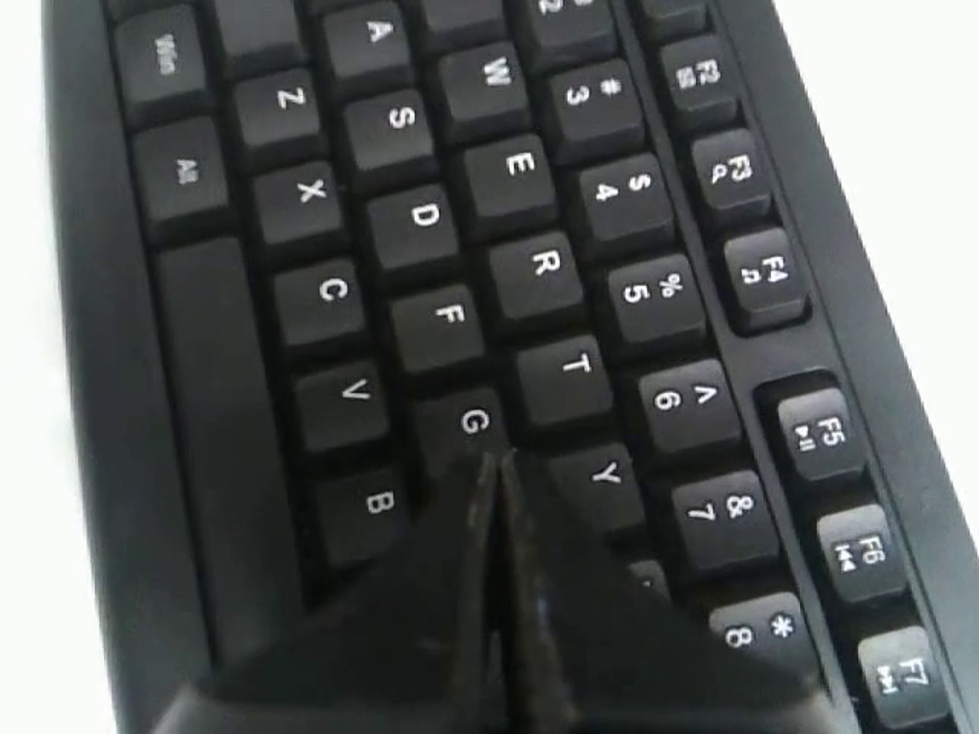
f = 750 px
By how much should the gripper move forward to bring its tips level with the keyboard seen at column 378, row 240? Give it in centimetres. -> 3.0
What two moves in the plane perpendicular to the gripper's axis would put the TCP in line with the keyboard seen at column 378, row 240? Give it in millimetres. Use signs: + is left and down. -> 21, -43
